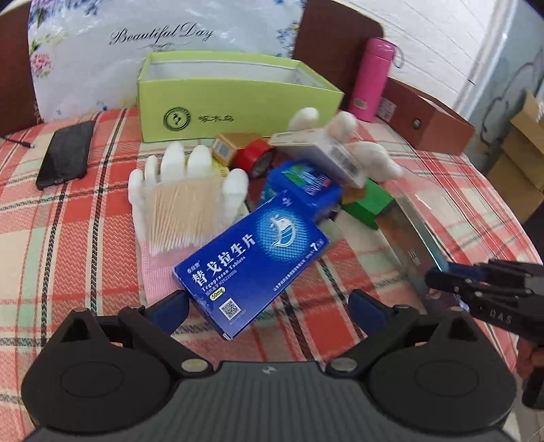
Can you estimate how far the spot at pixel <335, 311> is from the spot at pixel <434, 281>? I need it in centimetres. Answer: 10.0
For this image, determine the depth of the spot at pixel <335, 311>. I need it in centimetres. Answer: 20.4
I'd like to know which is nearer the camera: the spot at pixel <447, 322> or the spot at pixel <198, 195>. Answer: spot at pixel <447, 322>
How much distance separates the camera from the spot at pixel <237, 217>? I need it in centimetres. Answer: 22.3
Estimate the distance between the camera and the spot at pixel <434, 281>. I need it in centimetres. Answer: 19.5
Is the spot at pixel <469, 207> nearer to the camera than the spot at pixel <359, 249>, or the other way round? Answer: spot at pixel <359, 249>
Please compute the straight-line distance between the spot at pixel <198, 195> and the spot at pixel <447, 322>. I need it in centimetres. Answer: 20.0
